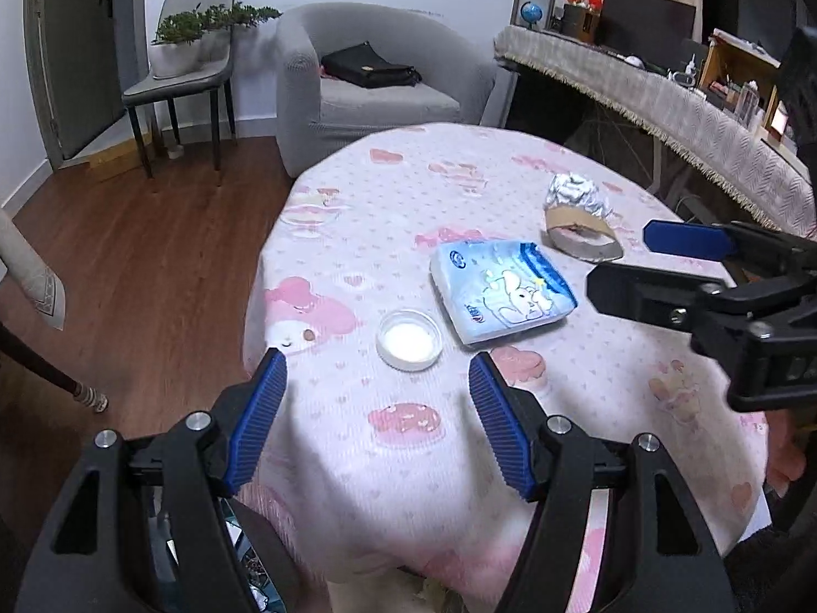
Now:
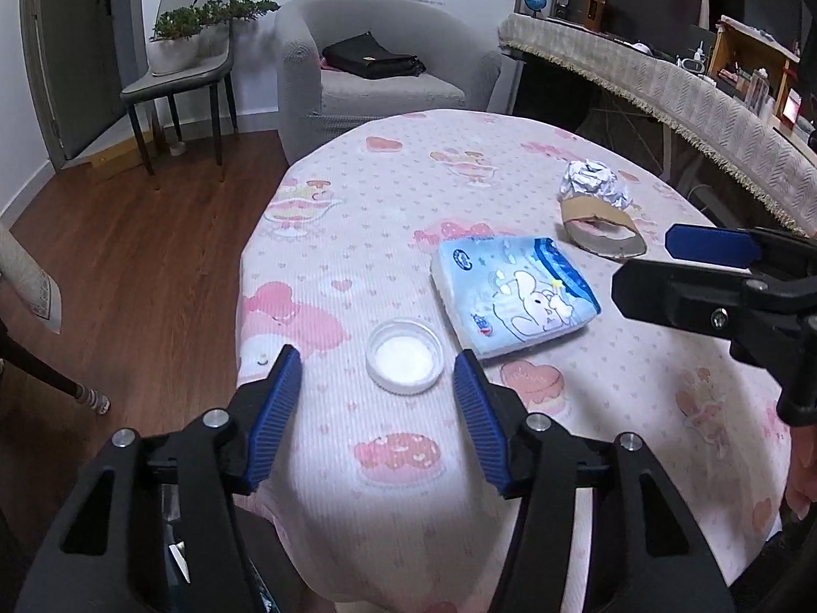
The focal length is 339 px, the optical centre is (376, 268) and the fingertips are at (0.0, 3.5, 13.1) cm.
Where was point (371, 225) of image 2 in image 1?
[377, 230]
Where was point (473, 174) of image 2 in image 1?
[467, 185]
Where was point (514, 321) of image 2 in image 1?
[501, 311]
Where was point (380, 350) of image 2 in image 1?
[388, 334]
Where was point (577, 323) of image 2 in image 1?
[556, 314]
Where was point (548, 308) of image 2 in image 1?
[531, 301]
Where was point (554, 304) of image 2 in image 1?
[536, 298]
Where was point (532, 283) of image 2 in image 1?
[517, 280]
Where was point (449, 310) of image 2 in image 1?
[446, 302]
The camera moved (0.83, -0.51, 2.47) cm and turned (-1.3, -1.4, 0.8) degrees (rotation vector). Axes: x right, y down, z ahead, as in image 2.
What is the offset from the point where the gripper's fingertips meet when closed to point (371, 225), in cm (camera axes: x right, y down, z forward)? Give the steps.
Match in image 1: (377, 230)
Lens distortion: small
With the camera's turn undone = (377, 230) rotated by (1.3, 1.4, -0.8) degrees = (385, 222)
Parallax in x = 385 - 371 = 14 px
Pixels from centre = 385 - 376 = 9 px
Depth = (focal length * move right - pixels from centre * move ahead) / parallax = (339 * 0.83 - 9 * 2.47) / 14 = (281.37 - 22.23) / 14 = 259.14 / 14 = 18.5 cm
Right of the camera = (x - centre x) * depth / focal length = (371 - 376) * 18.5 / 339 = -0.3 cm
Down from the camera = (y - centre y) * depth / focal length = (225 - 268) * 18.5 / 339 = -2.3 cm
Offset = (right, down, depth) - fingertips = (-0.3, -2.3, 18.5) - (0.0, 3.5, 13.1) = (-0.3, -5.8, 5.4) cm
Would the fingertips close on that exact spot? no
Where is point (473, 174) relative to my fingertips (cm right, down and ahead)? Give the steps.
Match in image 1: (467, 185)
Lens distortion: small
With the camera's turn undone = (467, 185) rotated by (1.3, 1.4, -0.8) degrees = (475, 175)
Parallax in x = 475 - 473 = 2 px, too small to triangulate
Estimated depth ≈ 24.3 cm
Right of the camera ≈ 7.4 cm
Down from the camera ≈ -7.2 cm
Offset = (right, down, depth) - fingertips = (7.4, -7.2, 24.3) - (0.0, 3.5, 13.1) = (7.4, -10.7, 11.2) cm
Would the fingertips close on that exact spot? no
